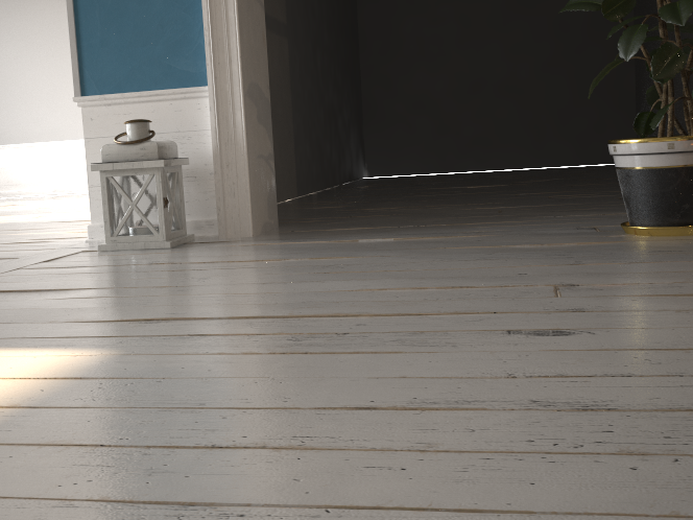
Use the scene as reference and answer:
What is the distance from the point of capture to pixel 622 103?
9066 mm

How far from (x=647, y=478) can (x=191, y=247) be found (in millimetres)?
2569

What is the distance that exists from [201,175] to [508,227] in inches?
47.2

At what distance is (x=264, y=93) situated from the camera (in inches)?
151

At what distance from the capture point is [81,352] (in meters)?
1.58

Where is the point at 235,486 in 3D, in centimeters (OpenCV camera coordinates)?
(-11, 22, 91)

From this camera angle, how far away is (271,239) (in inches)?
135

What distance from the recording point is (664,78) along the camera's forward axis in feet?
9.03

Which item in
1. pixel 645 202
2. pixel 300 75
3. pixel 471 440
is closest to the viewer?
pixel 471 440

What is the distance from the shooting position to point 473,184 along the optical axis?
6.80 metres

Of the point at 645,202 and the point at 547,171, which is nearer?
the point at 645,202

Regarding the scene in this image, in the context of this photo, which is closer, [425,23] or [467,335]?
[467,335]

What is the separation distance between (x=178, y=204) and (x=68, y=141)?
704 centimetres

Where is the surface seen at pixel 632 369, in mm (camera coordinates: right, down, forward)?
(388, 148, 1289)

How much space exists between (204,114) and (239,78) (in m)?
0.20

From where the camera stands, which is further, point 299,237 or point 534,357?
point 299,237

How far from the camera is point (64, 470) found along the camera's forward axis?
0.98 metres

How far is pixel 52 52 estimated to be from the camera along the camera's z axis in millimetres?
9959

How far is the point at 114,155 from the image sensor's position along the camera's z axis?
131 inches

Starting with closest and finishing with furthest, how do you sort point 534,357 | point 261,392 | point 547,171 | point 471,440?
point 471,440
point 261,392
point 534,357
point 547,171

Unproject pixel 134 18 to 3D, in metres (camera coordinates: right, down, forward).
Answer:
(-0.84, -0.95, 3.59)

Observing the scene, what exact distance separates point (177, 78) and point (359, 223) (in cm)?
97

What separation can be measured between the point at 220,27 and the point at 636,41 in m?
1.53
